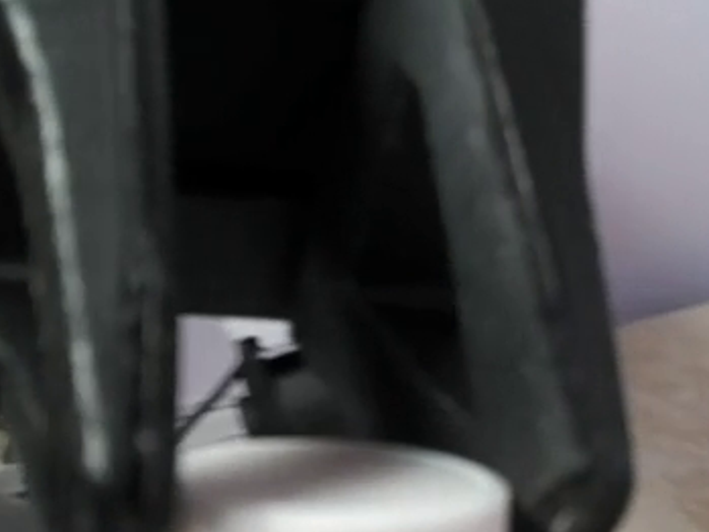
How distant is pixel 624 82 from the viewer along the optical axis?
0.697m

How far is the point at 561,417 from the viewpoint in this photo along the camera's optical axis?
7.6 centimetres

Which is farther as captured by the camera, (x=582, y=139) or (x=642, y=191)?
(x=642, y=191)

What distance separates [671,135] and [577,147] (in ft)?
2.162

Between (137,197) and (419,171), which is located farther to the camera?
(419,171)

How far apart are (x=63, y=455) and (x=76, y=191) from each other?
0.061 ft

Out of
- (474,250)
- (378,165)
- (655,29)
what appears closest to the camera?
(474,250)

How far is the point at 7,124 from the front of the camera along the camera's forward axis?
8.3cm

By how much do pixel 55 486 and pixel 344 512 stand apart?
21 millimetres

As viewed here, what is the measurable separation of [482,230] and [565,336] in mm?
15

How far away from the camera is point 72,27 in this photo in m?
0.081

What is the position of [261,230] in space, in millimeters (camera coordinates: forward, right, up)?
(141, -13, 5)

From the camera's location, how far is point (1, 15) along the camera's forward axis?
0.083 metres

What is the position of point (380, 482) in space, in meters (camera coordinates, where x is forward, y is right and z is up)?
(0.075, 0.002, -0.016)

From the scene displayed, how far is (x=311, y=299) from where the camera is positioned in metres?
0.143

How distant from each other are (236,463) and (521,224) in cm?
3.0

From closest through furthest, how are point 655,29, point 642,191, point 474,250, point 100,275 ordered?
point 100,275 → point 474,250 → point 655,29 → point 642,191

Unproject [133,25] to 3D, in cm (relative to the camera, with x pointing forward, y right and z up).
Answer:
(8.2, -1.8, 2.0)

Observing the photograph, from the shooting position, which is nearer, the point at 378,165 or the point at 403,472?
the point at 403,472

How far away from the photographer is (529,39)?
0.327ft

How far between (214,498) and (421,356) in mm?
48

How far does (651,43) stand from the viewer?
0.688 meters

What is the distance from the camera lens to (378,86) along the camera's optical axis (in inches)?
4.74
